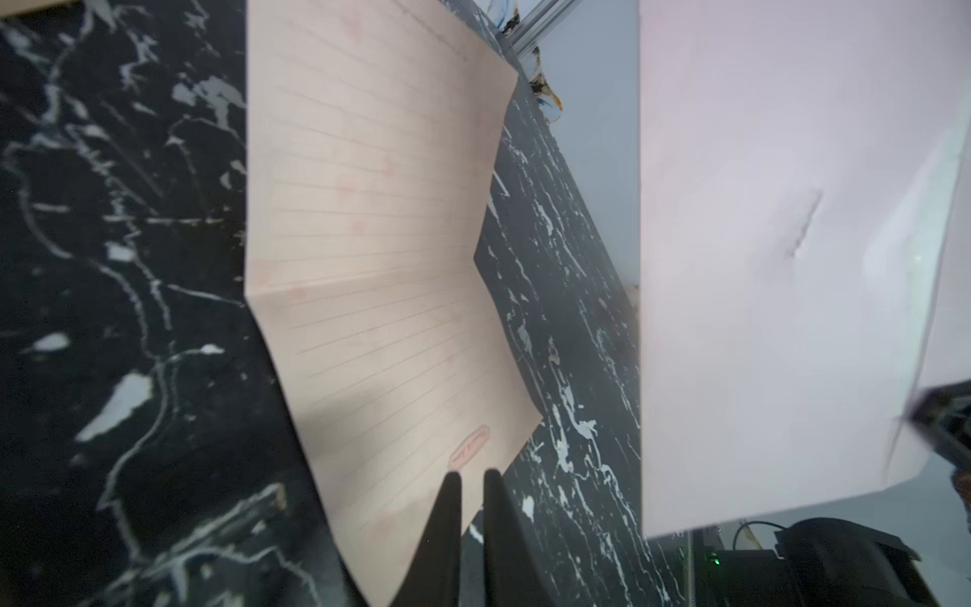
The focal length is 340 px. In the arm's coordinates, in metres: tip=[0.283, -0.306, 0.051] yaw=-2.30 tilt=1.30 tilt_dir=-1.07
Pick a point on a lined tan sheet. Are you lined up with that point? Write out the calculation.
Lined tan sheet: pixel (382, 89)
Going straight down, the gripper lands at: (386, 504)
Gap right in the picture ≈ -0.063 m
Gap up in the picture ≈ 0.106 m
Picture right, in the arm's axes = (cos(yaw), sin(yaw)) = (cos(-2.30), sin(-2.30)) = (-0.666, -0.746)
Picture up, in the arm's axes = (-sin(yaw), cos(yaw)) = (0.746, -0.666)
Move = gap right × picture right + gap up × picture up = -0.063 × (-0.666, -0.746) + 0.106 × (0.746, -0.666) = (0.121, -0.024) m
Goal = tip + move = (0.283, -0.306) + (0.121, -0.024) = (0.404, -0.330) m
Length of the move = √(0.121² + (-0.024)²) = 0.123 m
Lined up (within 0.02 m)? 0.123 ≥ 0.02, so no
